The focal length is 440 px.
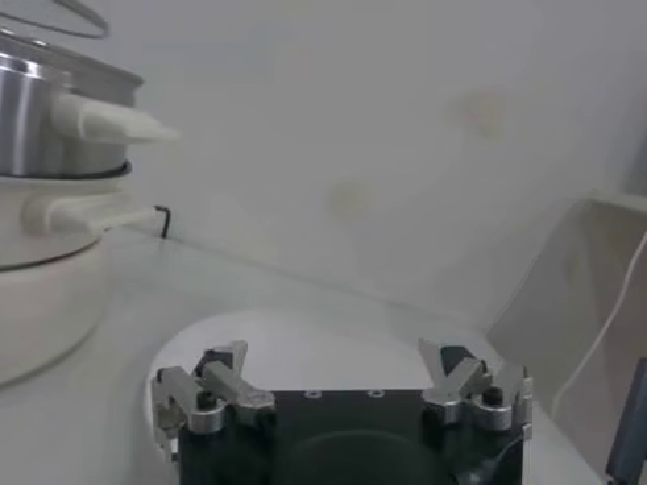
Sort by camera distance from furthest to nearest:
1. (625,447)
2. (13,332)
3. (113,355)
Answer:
(625,447), (113,355), (13,332)

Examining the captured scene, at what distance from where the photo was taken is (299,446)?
0.447 feet

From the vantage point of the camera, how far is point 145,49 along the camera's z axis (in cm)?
63.6

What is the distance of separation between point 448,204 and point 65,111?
0.556m

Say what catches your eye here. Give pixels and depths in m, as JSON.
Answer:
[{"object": "plate", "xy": [324, 330], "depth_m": 0.493}]

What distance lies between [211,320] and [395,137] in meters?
0.403

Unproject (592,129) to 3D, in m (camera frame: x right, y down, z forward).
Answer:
(0.405, -0.169, 0.660)

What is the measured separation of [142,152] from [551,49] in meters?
0.628

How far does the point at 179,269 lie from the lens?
583mm

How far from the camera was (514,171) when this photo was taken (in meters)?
0.671

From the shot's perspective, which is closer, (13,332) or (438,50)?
(13,332)

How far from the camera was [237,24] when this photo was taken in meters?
0.630

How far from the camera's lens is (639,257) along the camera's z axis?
684mm

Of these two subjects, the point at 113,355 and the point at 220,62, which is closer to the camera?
the point at 113,355

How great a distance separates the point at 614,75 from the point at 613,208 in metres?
0.195

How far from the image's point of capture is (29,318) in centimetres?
27.3

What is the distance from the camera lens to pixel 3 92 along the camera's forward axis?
8.54 inches

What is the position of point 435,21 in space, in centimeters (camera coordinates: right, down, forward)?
(16.1, -31.7, 63.0)
